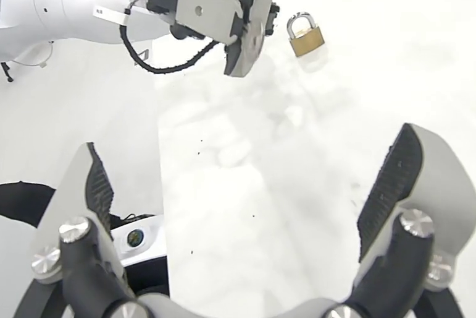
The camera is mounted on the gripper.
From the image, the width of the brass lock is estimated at 1.6 inches.
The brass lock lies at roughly 15.9 inches from the camera.
